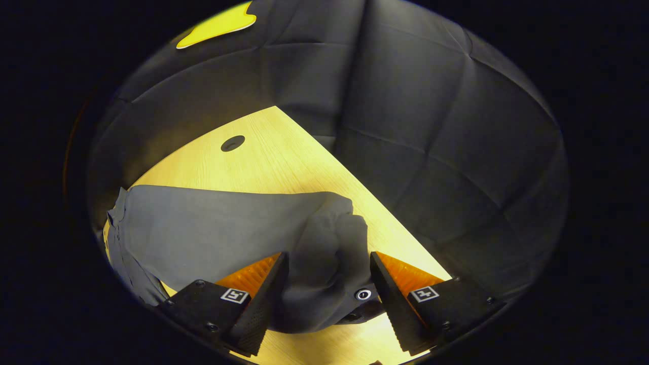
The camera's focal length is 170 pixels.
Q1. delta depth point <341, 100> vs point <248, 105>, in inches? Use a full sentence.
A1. Measured from the camera, point <341, 100> sits behind point <248, 105> by 2.1 inches.

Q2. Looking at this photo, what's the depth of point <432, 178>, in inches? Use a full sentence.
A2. The distance between the lens and point <432, 178> is 14.4 inches.

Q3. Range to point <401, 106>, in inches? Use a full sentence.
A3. Seen from the camera, point <401, 106> lies at a depth of 11.9 inches.

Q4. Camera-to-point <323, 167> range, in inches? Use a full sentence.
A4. The depth at point <323, 167> is 8.7 inches.

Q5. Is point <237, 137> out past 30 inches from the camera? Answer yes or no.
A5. No.

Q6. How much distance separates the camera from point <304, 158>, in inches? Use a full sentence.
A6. In camera coordinates, point <304, 158> has a depth of 9.1 inches.

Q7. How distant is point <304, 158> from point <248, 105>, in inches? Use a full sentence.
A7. distance from point <248, 105> to point <304, 158> is roughly 11.2 inches

